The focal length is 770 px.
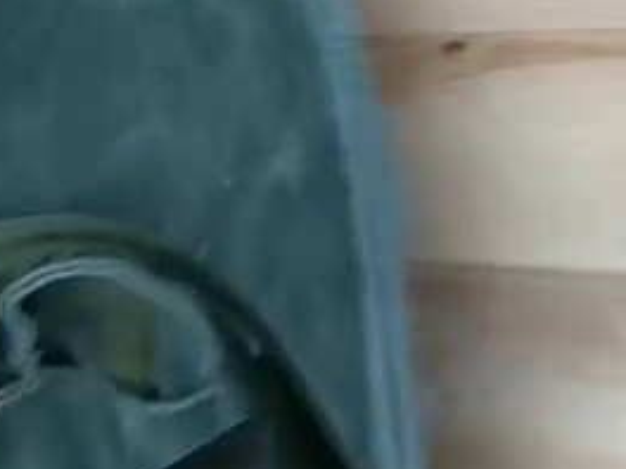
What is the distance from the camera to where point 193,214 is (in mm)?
172

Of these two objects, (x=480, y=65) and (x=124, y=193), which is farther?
(x=124, y=193)

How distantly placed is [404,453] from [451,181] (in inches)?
2.28

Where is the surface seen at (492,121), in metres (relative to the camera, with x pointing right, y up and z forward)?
(0.036, 0.023, 0.155)

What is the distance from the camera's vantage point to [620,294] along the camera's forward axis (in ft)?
0.51

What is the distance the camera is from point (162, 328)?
17.1 cm

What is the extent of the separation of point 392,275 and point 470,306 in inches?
1.19

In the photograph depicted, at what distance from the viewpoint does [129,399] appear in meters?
0.18

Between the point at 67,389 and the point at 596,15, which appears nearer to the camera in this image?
the point at 596,15

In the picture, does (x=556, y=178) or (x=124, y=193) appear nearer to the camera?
(x=556, y=178)

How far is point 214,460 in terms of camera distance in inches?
3.48

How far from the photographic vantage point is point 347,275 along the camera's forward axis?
15.8 cm

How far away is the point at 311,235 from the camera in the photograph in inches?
6.35

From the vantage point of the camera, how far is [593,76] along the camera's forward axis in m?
0.14

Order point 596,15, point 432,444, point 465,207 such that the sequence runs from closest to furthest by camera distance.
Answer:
point 596,15, point 465,207, point 432,444

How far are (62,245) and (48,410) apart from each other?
0.140ft

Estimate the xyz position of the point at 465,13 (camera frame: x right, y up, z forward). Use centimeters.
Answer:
(3.0, 4.2, 15.0)

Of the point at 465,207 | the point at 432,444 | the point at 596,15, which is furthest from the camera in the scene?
the point at 432,444

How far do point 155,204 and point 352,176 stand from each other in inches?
1.92

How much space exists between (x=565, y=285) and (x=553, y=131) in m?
0.03

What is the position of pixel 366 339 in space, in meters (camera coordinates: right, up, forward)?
(0.011, -0.022, 0.155)

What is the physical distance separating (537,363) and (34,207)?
0.12 m

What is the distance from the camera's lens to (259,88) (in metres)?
0.16
